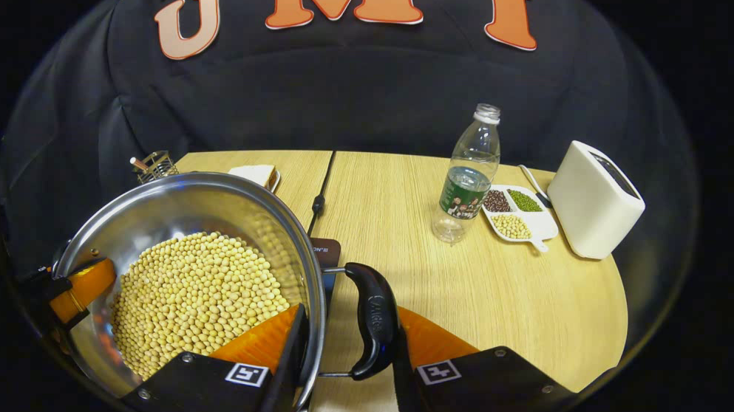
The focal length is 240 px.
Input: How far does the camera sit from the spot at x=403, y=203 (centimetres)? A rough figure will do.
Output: About 42 cm
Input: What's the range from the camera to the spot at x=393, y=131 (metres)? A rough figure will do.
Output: About 0.58 m
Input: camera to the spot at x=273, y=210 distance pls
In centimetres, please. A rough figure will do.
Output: About 16 cm
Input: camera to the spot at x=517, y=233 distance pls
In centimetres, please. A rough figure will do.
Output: About 32 cm
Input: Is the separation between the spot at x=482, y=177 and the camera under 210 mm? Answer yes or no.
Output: No
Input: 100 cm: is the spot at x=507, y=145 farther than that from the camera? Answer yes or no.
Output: No
